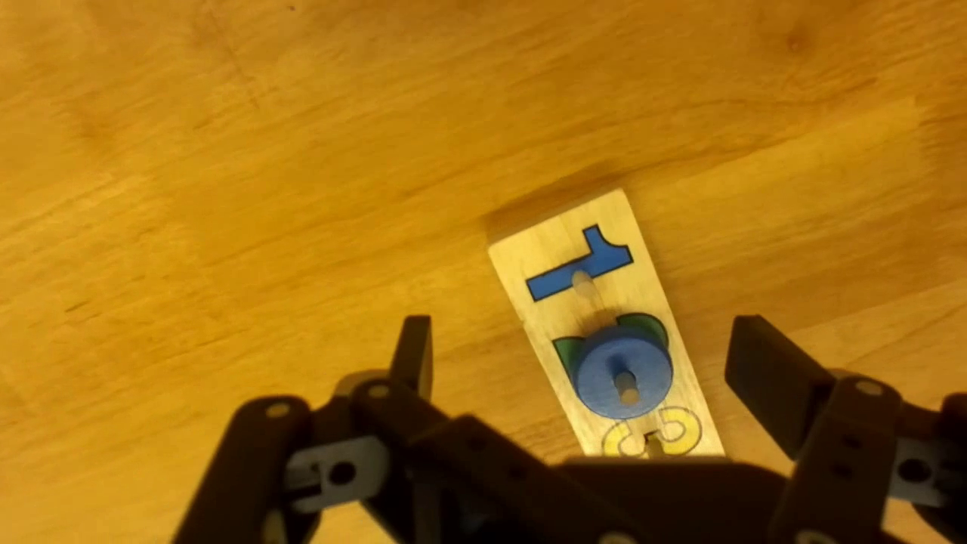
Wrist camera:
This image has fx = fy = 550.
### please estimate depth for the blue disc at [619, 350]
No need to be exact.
21 centimeters.

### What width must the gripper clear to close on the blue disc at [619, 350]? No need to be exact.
4 centimeters.

